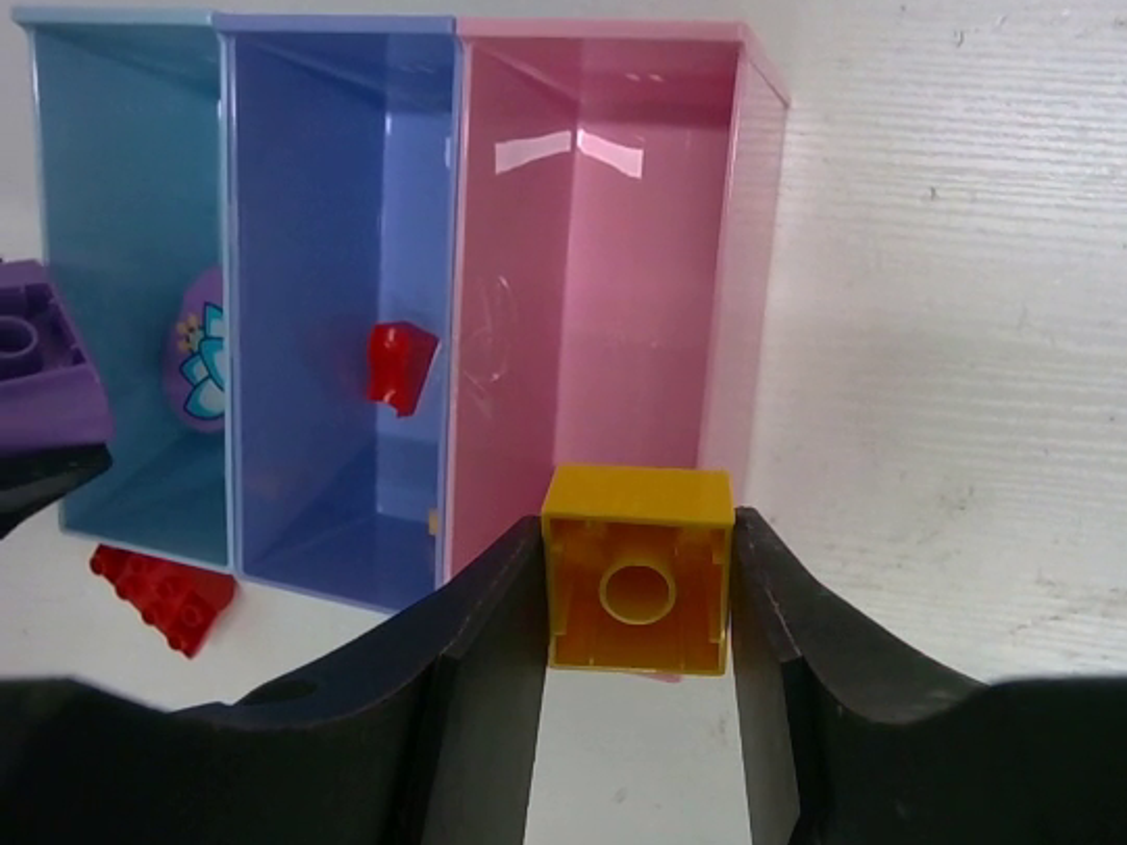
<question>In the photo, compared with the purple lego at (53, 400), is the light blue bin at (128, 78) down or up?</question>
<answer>up</answer>
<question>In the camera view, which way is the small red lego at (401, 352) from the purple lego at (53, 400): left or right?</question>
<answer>right</answer>
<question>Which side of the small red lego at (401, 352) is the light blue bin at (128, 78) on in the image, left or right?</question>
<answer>left</answer>
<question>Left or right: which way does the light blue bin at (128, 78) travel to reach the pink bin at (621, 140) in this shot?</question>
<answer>right</answer>
